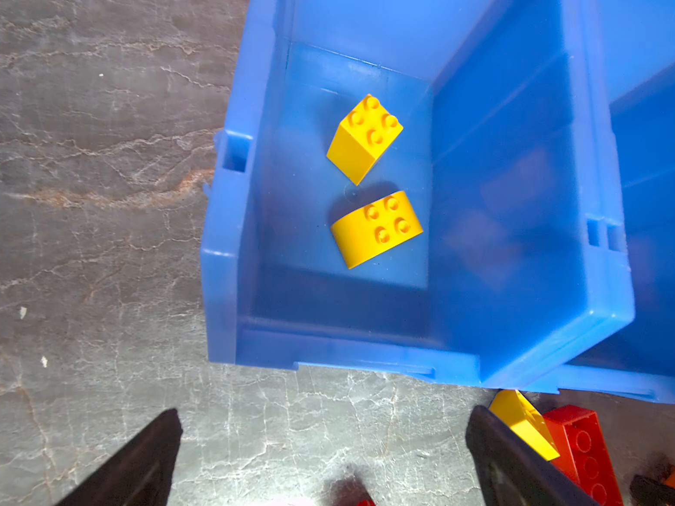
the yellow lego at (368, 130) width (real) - 3.2 centimeters
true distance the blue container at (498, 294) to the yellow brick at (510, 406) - 9.9 centimeters
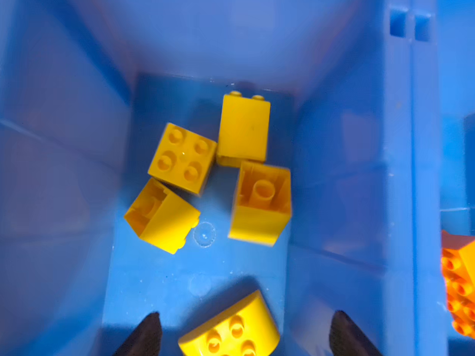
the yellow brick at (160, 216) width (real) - 4.0 centimeters
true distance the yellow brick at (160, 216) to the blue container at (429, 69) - 15.1 centimeters
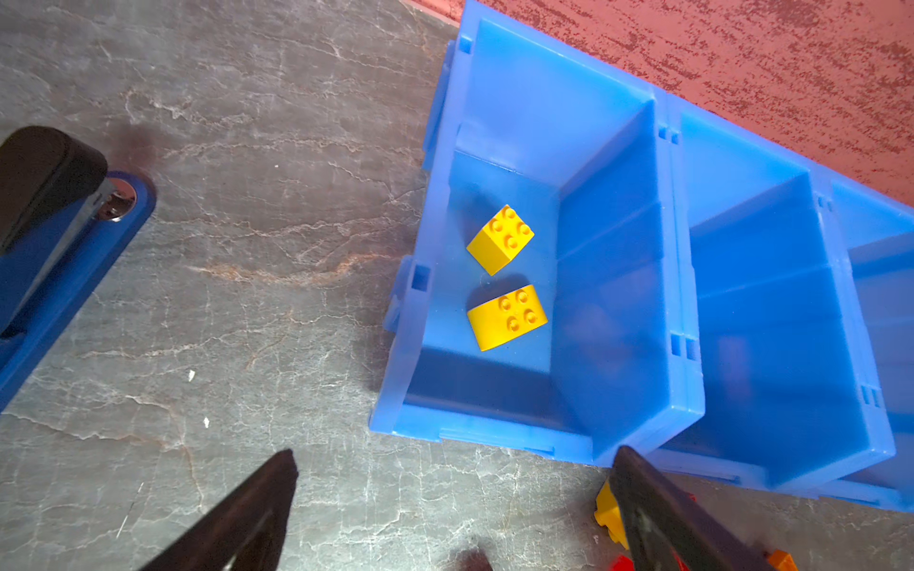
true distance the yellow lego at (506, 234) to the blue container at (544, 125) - 8.9 centimeters
